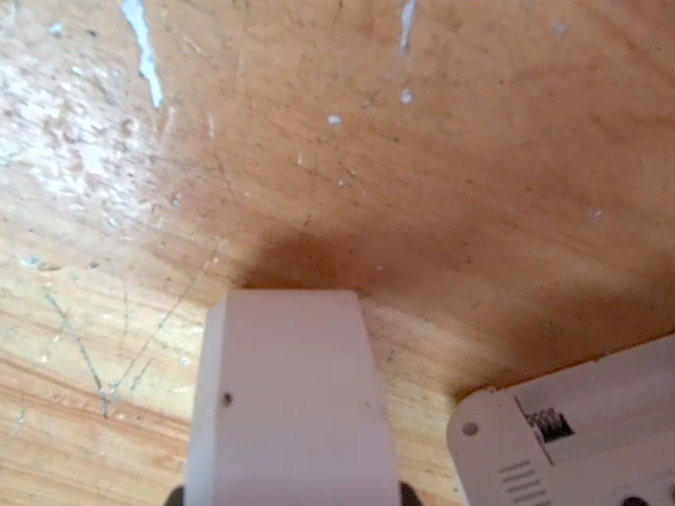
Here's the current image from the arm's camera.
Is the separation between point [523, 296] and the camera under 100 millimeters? nope
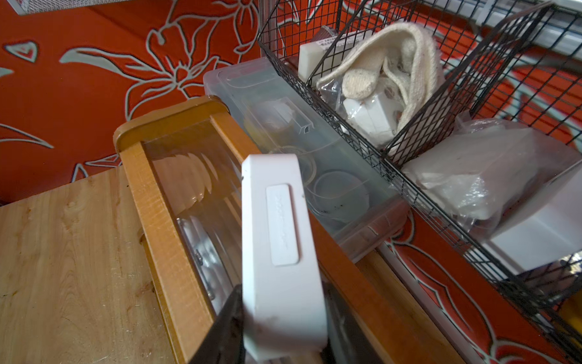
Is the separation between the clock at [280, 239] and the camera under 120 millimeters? yep
